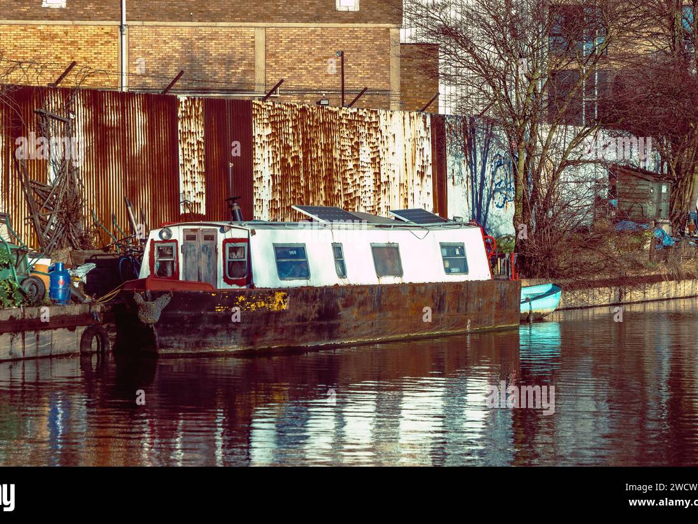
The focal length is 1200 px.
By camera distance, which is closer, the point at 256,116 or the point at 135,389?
the point at 135,389

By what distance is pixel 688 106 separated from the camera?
38.4m

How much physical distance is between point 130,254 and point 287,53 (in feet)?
60.1

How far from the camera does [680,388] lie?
1738 centimetres

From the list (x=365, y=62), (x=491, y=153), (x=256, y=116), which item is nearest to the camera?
(x=256, y=116)

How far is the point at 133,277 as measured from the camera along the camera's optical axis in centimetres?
2346

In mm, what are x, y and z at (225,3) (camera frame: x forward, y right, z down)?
(40664, -4209, -8775)

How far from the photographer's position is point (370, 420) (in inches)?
562

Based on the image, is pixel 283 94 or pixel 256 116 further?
pixel 283 94

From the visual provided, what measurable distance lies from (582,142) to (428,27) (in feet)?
22.4

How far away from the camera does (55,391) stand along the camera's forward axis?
16.4 m

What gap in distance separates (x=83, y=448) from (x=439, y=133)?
21.7 m

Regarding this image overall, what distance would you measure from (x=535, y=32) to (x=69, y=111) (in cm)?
1290

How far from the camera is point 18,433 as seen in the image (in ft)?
43.7

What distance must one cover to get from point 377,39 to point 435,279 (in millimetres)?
18429

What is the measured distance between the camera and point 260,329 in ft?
67.7

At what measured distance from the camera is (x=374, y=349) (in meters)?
22.2

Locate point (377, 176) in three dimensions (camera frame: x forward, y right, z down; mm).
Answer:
(30966, 748, -2196)

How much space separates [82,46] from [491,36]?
15.5 meters

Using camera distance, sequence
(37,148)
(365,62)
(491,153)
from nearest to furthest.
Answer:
1. (37,148)
2. (491,153)
3. (365,62)

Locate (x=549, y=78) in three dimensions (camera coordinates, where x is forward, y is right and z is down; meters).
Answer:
(31.81, 5.30, -4.87)

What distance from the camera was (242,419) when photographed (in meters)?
14.4

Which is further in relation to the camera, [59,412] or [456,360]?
[456,360]
